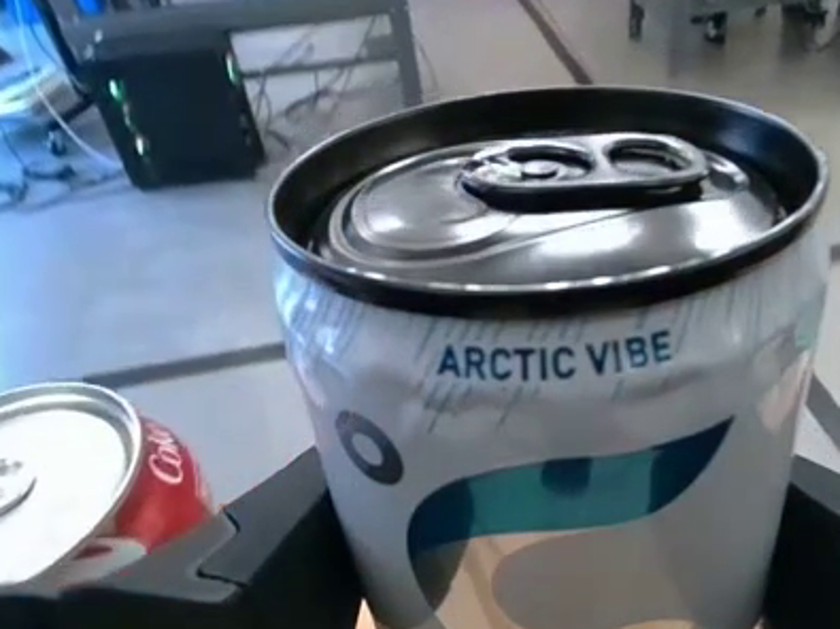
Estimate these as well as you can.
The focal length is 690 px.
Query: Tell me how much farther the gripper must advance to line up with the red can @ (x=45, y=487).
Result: Along the tool axis, the red can @ (x=45, y=487) sits beyond the tool tip by 16 mm.
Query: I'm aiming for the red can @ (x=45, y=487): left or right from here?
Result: Relative to my fingers, the red can @ (x=45, y=487) is on my left.
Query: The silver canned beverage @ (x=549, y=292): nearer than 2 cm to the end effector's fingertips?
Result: no
